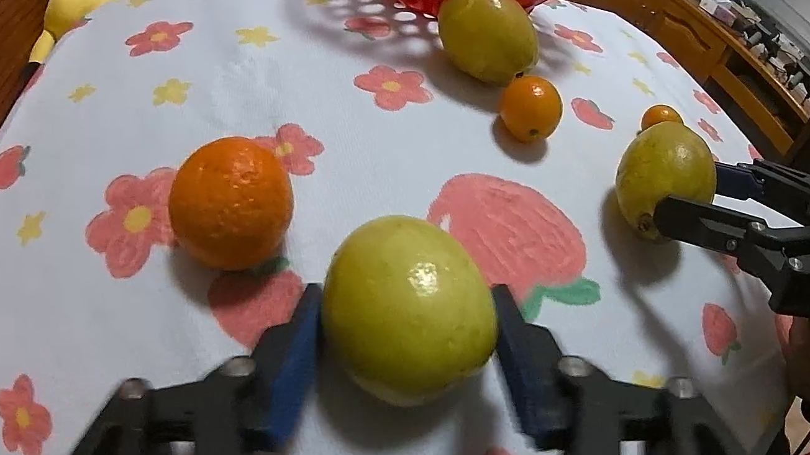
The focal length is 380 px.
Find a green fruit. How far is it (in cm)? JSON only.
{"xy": [407, 303], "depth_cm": 8.4}
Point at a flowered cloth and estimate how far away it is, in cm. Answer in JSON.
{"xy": [138, 90], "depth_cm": 17.7}
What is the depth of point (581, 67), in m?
0.291
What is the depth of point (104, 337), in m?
0.096
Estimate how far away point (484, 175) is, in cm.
18.2
